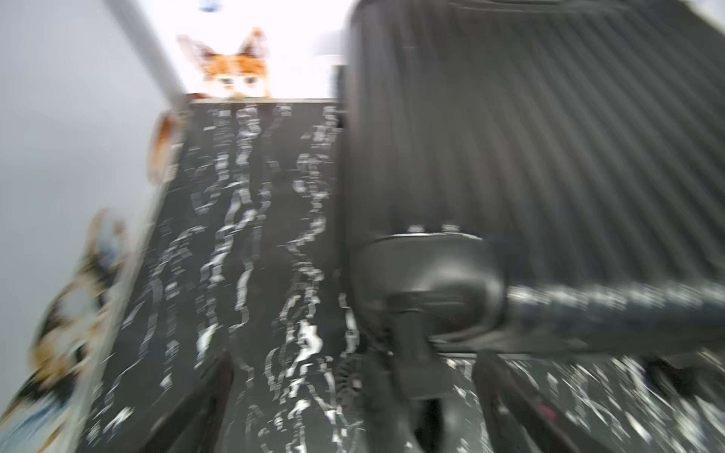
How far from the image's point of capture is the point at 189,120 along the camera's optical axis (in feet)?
1.557

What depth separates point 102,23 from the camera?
0.355 meters

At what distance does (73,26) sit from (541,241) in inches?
21.47

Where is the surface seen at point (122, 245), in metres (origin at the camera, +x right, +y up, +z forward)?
(-0.347, -0.035, 0.377)

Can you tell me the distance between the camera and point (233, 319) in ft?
1.038

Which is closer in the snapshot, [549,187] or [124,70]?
[549,187]

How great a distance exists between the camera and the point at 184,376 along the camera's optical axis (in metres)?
0.286

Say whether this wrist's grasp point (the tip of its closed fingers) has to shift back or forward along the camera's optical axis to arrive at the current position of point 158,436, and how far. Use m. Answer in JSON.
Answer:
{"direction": "back", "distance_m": 0.034}

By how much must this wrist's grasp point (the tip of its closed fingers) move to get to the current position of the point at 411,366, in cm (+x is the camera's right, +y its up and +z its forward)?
(2.8, -2.0, 3.6)

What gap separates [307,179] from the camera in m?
0.420

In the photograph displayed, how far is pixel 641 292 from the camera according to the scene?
136mm

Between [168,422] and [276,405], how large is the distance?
0.259 metres

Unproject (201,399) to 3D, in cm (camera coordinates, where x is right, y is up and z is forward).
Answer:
(-4.7, -5.1, 7.7)

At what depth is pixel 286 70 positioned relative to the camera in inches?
19.79

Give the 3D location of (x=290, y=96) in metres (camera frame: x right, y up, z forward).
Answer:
(-0.131, 0.236, 0.513)

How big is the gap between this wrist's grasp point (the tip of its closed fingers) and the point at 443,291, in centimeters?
6.8

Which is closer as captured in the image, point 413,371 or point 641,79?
point 413,371

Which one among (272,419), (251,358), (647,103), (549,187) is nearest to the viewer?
(549,187)

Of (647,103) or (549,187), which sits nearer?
(549,187)

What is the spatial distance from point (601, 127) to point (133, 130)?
0.577m

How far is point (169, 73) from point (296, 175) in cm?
31.4

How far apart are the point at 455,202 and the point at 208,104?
52.5cm

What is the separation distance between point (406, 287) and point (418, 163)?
0.237 feet

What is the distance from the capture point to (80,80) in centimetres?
32.4

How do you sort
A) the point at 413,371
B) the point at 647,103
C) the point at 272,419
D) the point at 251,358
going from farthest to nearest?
1. the point at 251,358
2. the point at 272,419
3. the point at 647,103
4. the point at 413,371

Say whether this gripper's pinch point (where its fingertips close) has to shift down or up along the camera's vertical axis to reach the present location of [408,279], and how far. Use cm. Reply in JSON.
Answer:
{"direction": "up", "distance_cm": 2.0}

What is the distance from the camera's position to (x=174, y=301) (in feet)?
1.062
